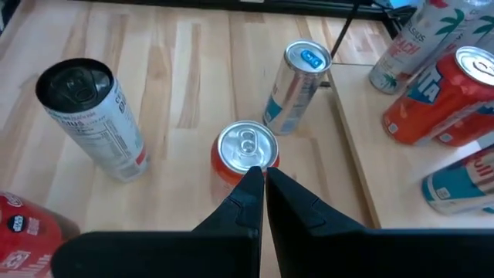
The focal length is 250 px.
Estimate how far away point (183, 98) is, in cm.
38.9
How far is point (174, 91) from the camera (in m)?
0.392
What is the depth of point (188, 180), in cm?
32.5
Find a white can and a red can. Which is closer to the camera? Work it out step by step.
White can: at (81, 97), depth ≈ 19.0 cm
Red can: at (451, 89), depth ≈ 25.4 cm
Compare the depths: 19.0 < 25.4
Closer to the camera: white can
